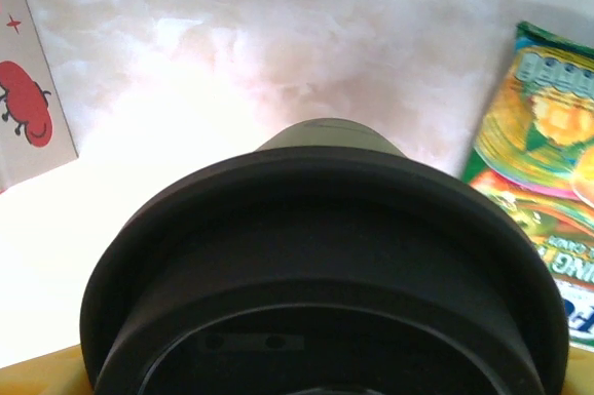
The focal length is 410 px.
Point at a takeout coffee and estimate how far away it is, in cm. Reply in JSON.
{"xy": [319, 252], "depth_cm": 6.1}
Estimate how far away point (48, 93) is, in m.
0.197
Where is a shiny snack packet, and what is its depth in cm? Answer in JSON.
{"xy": [565, 223], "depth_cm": 19.2}
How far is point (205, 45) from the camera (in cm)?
19.5
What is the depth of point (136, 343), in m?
0.062
